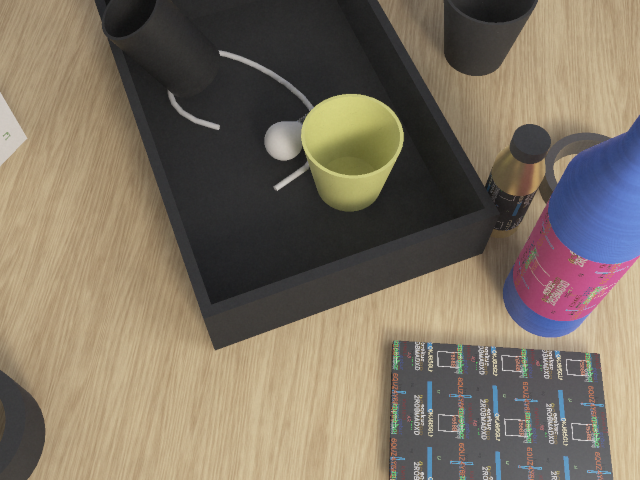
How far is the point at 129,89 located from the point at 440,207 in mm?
310

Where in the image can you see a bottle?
[517, 177]

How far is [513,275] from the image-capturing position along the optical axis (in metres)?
0.643

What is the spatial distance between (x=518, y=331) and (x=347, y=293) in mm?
155

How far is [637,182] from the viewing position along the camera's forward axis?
46.8 cm

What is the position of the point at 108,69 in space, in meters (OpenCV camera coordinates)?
(-0.223, -0.180, 0.797)

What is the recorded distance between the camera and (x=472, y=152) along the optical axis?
0.751 meters

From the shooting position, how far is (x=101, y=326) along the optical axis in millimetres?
665

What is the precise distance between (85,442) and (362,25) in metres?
0.484

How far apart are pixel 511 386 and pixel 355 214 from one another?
21.1 cm

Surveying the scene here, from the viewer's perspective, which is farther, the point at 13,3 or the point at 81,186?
the point at 13,3

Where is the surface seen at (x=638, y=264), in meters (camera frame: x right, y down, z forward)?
(0.293, 0.023, 0.695)

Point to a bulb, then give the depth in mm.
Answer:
(284, 139), 711 mm

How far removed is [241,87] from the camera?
78.3cm

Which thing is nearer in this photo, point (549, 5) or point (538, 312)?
point (538, 312)

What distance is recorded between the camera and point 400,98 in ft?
2.447

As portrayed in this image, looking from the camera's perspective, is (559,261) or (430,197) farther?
(430,197)

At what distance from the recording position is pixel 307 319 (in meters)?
0.669

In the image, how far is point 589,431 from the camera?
0.610m
